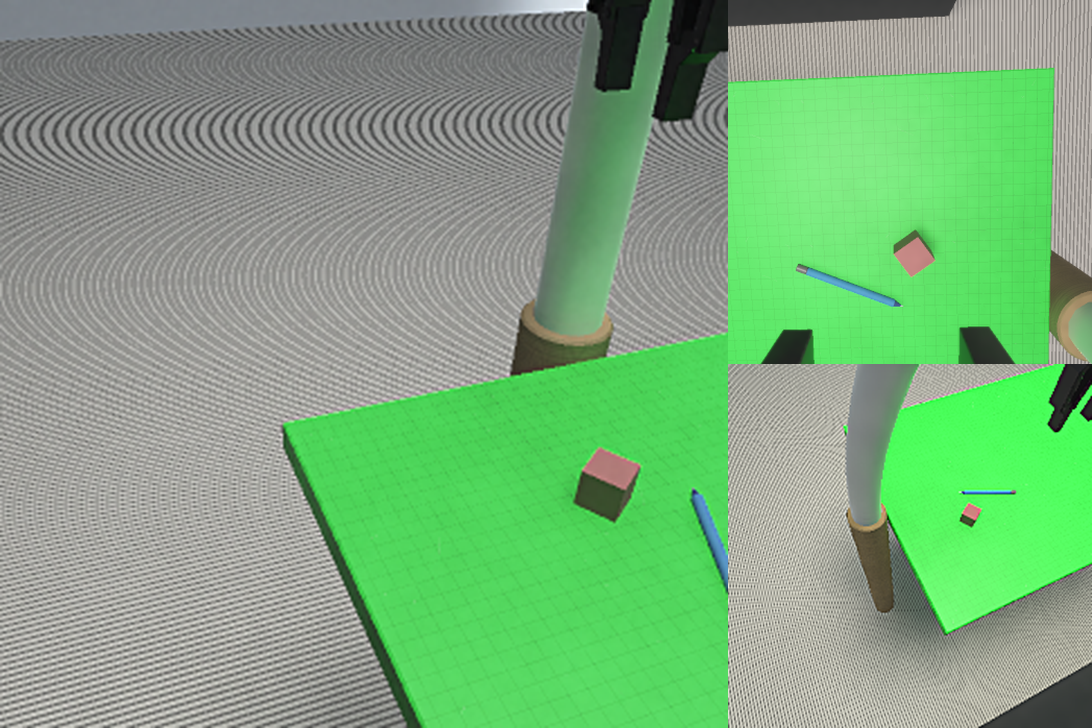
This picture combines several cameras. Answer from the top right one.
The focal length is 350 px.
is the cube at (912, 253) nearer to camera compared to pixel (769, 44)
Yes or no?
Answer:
yes
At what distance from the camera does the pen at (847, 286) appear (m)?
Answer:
0.416 m
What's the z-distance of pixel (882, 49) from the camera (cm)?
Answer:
111.5 cm
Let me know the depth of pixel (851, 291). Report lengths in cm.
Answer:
41.8 cm
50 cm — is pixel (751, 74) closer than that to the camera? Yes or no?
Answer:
no
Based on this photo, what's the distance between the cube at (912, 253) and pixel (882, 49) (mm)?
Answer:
887 mm
